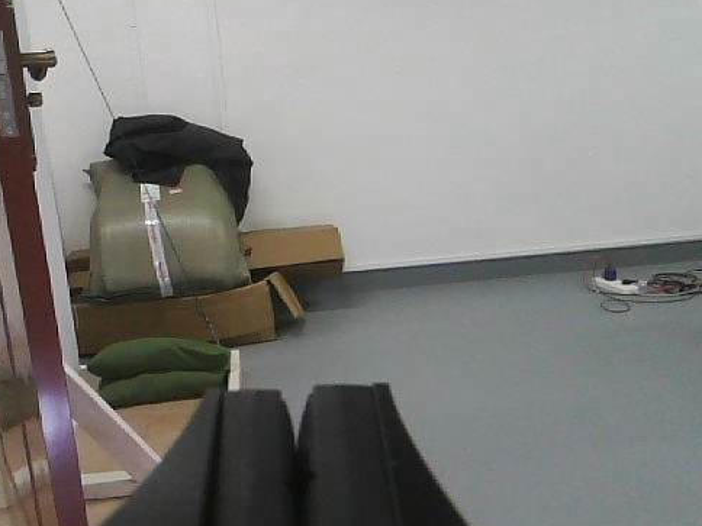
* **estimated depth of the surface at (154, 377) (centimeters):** 233
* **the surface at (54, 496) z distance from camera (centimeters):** 96
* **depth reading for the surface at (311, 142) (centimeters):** 325
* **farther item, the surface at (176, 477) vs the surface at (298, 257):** surface at (298, 257)
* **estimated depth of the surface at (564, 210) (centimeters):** 352
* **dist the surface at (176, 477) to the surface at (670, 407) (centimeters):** 234
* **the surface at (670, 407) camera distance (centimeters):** 219
